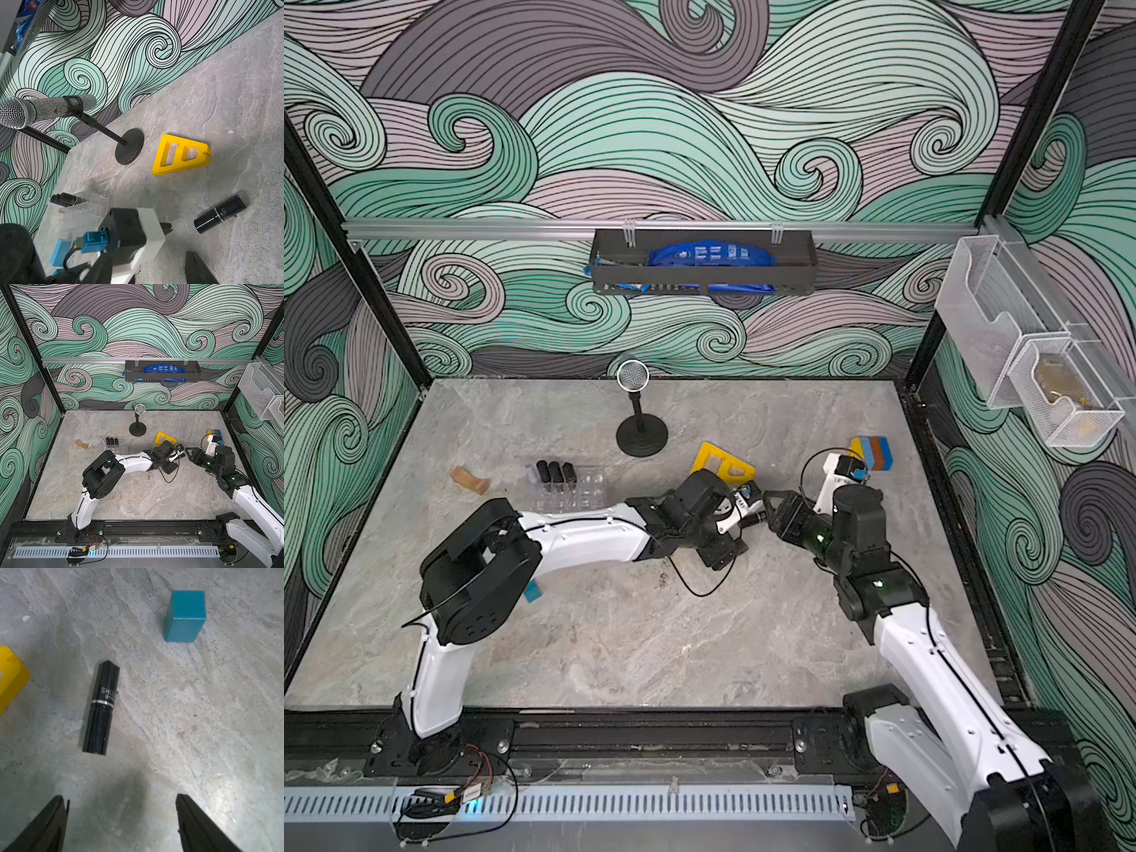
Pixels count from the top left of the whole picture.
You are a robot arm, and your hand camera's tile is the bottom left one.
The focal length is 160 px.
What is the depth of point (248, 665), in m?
0.15
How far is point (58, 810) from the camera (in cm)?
8.1
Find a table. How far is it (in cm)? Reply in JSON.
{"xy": [240, 715], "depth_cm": 14.3}
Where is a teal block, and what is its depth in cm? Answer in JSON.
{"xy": [185, 616], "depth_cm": 13.8}
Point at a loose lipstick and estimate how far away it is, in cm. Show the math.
Pixel: (100, 708)
Edge pixels: (93, 753), (110, 661)
Size in pixels = √((110 − 93)² + (753 − 661)²) = 94 px
True size ≈ 7.5 cm
Depth = focal length × true size ÷ size in pixels = 160 × 7.5 ÷ 94 = 12.8 cm
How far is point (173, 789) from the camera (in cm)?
13.1
